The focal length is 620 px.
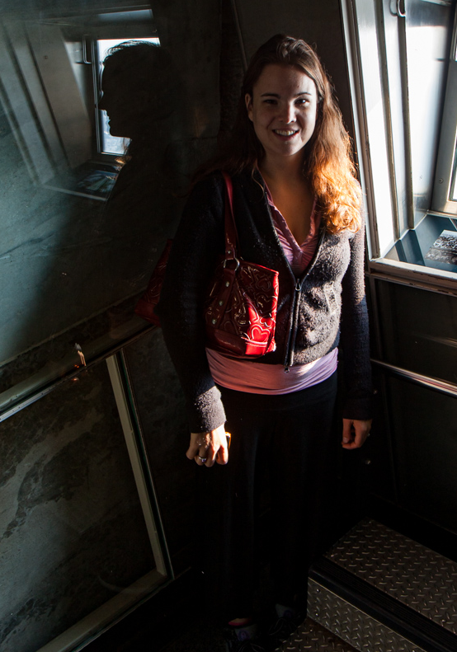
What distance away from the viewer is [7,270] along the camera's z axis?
1.65 metres

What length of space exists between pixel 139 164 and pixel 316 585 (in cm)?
159

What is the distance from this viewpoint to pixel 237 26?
2.12 metres

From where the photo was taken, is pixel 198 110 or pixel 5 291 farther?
pixel 198 110

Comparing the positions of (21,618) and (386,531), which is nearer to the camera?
(21,618)

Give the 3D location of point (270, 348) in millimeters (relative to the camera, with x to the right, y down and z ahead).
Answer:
(123, 64, 1795)

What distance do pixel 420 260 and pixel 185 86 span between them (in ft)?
3.31

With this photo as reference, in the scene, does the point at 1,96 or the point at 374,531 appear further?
the point at 374,531

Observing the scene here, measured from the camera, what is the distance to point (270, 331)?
5.79 ft

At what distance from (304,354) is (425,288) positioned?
0.53 metres

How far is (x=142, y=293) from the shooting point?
6.77ft

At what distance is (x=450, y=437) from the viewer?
2396 mm

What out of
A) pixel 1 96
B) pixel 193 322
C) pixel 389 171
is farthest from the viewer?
pixel 389 171

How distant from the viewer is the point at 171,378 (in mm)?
2345

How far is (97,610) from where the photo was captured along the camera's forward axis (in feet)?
7.68

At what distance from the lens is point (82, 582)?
226 cm

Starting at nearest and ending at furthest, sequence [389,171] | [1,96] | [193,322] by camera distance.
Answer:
[1,96]
[193,322]
[389,171]

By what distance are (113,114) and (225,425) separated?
104 cm

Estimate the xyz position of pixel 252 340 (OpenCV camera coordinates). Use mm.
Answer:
(66, 41, 1749)

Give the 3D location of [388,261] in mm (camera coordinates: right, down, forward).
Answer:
(574, -230, 2202)

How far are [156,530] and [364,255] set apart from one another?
1.31 meters

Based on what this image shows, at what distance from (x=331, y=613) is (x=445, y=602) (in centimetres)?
40

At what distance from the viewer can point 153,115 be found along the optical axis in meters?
1.95
